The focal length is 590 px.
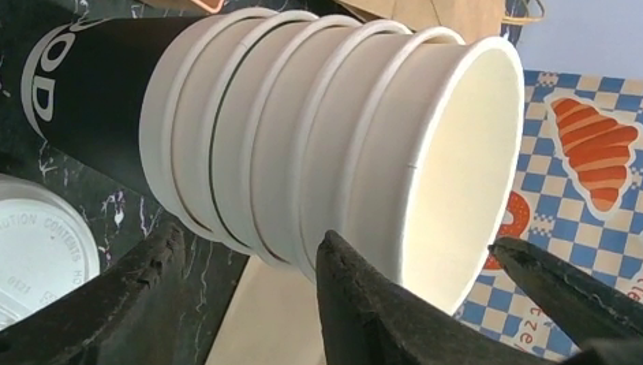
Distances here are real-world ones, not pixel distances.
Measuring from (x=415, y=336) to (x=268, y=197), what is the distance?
0.091 m

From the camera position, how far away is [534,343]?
328mm

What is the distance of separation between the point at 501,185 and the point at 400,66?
0.075m

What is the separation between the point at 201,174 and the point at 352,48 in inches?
2.28

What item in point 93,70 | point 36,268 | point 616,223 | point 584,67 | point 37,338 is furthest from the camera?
point 584,67

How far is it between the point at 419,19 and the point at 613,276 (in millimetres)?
213

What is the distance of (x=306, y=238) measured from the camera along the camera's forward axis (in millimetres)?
161

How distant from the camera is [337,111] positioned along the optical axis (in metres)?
0.153

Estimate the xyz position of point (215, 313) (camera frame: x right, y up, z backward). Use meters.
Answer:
(-0.075, -0.092, -0.414)

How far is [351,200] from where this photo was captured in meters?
0.150

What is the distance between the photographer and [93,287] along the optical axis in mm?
93

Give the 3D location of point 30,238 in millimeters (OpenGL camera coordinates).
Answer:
(-119, -23, -230)

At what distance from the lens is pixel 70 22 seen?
0.860 ft

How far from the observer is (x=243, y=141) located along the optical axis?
0.164m

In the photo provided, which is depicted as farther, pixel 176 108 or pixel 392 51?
pixel 176 108

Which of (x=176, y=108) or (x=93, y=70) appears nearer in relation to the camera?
(x=176, y=108)

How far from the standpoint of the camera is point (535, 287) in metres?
0.158

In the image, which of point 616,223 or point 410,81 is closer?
point 410,81

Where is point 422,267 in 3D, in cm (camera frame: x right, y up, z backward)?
(3.1, -2.6, -18.8)

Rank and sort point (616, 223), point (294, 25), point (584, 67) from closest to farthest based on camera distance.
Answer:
point (294, 25)
point (616, 223)
point (584, 67)

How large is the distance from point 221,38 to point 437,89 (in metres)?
0.071

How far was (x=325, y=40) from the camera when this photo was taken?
0.542ft

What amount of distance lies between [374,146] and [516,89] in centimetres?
6.6
